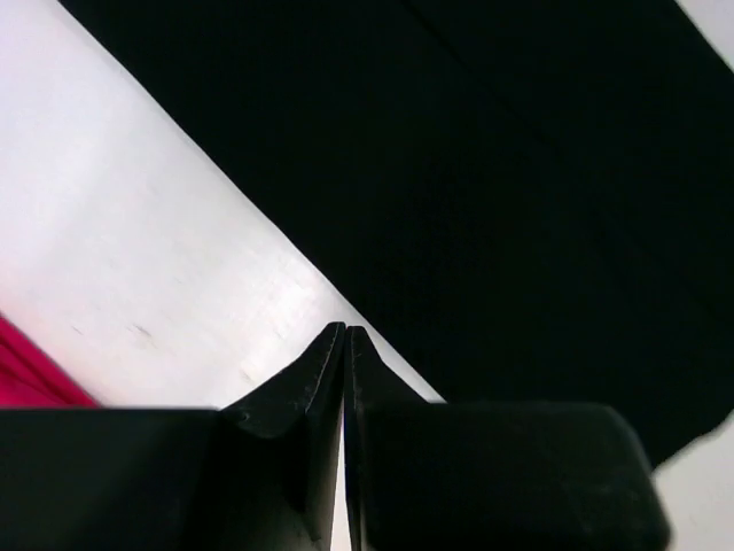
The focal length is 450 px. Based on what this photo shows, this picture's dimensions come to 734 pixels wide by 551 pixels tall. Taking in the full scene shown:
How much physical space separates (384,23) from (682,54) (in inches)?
6.98

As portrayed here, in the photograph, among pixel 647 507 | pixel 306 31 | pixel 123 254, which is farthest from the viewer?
pixel 123 254

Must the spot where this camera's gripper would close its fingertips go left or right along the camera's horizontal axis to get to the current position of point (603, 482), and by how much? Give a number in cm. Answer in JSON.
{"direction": "right", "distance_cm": 2.2}

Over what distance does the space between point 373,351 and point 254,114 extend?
207mm

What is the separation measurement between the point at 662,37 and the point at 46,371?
0.433 m

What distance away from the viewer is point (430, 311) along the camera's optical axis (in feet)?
0.926

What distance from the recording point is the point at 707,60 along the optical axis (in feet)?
0.860

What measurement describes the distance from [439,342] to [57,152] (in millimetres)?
267

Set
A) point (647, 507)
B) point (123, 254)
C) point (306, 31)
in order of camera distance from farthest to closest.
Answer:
1. point (123, 254)
2. point (306, 31)
3. point (647, 507)

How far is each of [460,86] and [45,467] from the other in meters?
0.281

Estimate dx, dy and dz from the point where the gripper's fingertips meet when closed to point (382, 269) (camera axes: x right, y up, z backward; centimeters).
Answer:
(1.8, 2.5, -13.0)

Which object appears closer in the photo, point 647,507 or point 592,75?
point 647,507

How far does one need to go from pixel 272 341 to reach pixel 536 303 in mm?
169

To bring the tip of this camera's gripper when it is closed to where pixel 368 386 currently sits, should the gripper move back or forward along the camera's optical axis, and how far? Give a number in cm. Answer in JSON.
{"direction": "back", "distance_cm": 5.9}

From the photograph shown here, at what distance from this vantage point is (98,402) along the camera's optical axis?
0.295m

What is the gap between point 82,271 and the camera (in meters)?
0.285

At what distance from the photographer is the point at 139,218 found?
281mm

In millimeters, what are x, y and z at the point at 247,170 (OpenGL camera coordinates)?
(-70, 69, -274)

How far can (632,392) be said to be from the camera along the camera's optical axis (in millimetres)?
286

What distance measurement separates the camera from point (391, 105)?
0.879 ft

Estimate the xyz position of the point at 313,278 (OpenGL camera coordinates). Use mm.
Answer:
(-30, 3, -283)

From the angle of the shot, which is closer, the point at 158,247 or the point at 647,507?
the point at 647,507

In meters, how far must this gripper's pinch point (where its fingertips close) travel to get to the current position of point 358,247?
0.135

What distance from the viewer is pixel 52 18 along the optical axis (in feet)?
0.878

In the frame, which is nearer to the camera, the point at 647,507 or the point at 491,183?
the point at 647,507

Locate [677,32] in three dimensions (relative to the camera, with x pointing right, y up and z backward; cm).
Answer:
(18.6, 14.7, -26.1)

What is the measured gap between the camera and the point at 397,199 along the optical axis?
0.900ft
